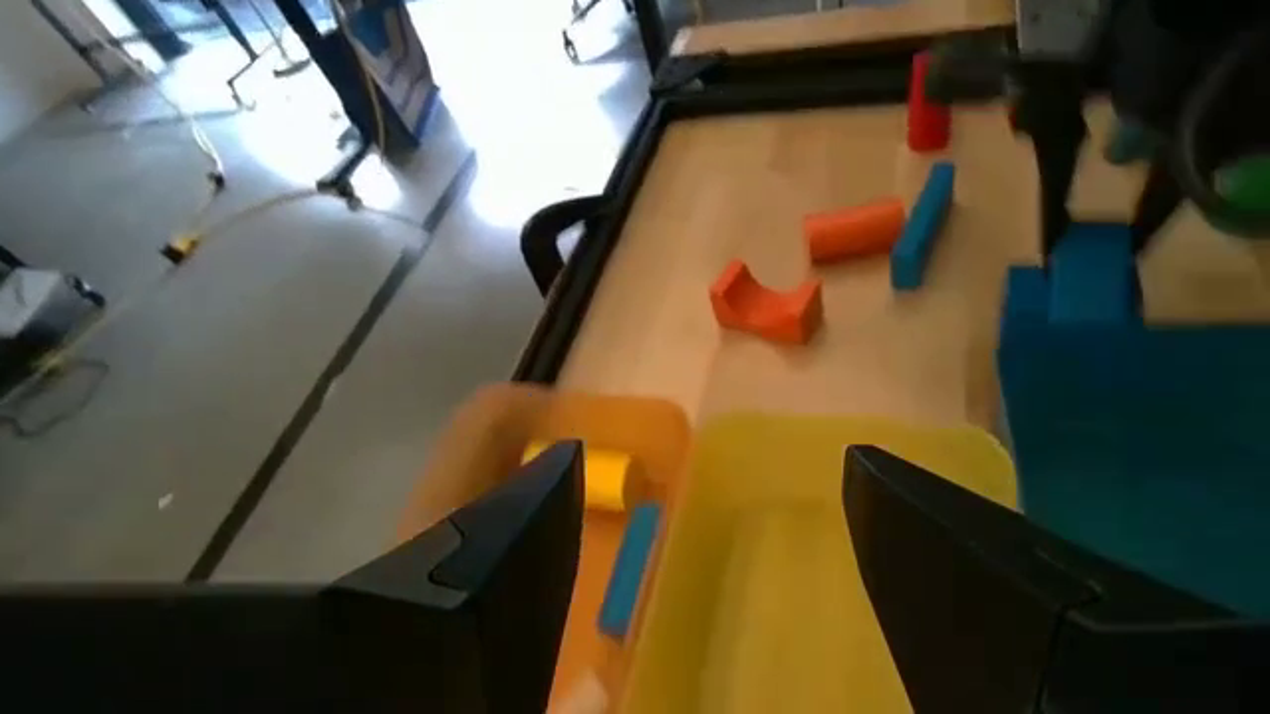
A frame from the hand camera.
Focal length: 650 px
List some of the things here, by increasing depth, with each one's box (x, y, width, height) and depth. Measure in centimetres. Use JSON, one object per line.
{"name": "blue rectangular block", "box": [597, 504, 64, 135], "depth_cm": 28.5}
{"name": "yellow plastic bin", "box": [621, 415, 395, 299], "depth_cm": 29.9}
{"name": "blue rectangular block", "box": [891, 163, 63, 127], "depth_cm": 38.3}
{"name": "orange arch block", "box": [710, 260, 114, 85], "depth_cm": 39.6}
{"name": "orange cylinder block", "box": [804, 198, 101, 66], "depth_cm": 40.6}

